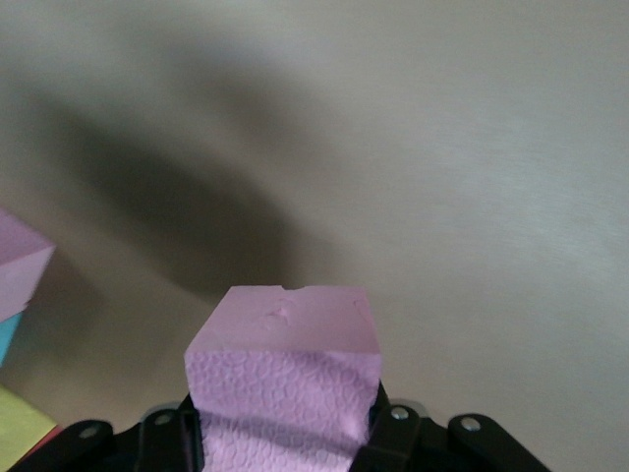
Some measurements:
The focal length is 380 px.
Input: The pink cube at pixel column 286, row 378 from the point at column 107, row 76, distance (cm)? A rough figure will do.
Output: 22 centimetres
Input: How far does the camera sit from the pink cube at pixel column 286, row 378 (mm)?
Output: 113 millimetres
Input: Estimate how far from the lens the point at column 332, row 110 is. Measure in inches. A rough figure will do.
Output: 9 inches
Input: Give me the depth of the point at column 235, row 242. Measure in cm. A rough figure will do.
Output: 25 centimetres
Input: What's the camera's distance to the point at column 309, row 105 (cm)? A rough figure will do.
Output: 23 centimetres
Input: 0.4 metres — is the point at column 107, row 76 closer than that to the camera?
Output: yes
